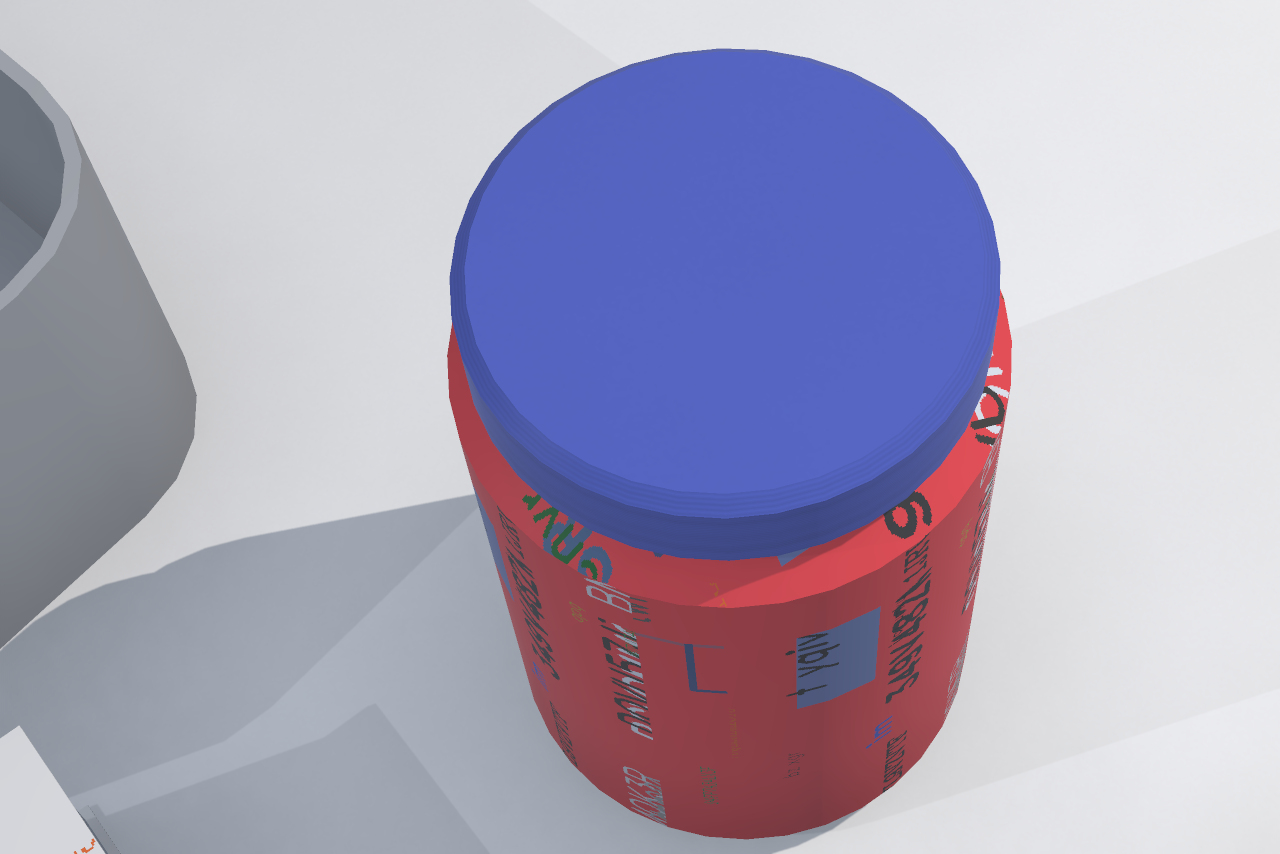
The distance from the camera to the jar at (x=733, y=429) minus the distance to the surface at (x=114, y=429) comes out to -10.4 centimetres.
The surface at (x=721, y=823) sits 33.1 centimetres from the camera.
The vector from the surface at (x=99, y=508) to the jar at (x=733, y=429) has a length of 15.0 centimetres.
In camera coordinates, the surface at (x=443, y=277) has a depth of 39.3 centimetres.
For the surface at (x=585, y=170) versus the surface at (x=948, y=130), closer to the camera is the surface at (x=585, y=170).
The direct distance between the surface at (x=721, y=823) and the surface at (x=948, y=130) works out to 13.7 centimetres.
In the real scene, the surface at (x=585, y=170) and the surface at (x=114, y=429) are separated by 11.9 centimetres, point to point.
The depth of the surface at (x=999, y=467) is 36.9 centimetres.
